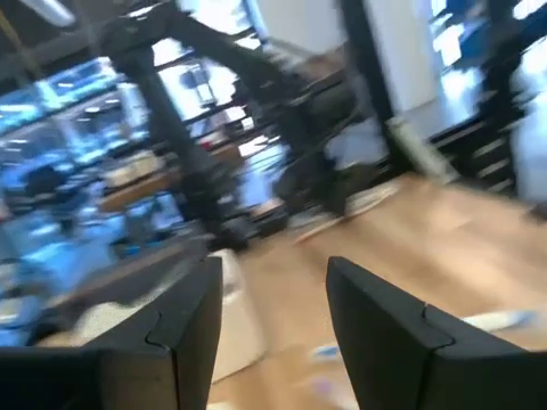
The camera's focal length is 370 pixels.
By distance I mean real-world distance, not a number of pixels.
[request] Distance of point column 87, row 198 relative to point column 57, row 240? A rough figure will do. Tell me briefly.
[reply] Approximately 0.56 m.
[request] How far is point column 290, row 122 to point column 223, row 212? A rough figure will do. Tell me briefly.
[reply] About 0.21 m apart.
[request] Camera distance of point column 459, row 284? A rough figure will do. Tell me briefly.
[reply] I'd estimate 0.39 m.
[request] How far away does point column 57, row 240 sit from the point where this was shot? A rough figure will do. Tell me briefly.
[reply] Maybe 3.60 m.
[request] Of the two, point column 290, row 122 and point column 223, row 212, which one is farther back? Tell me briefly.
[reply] Farther: point column 223, row 212
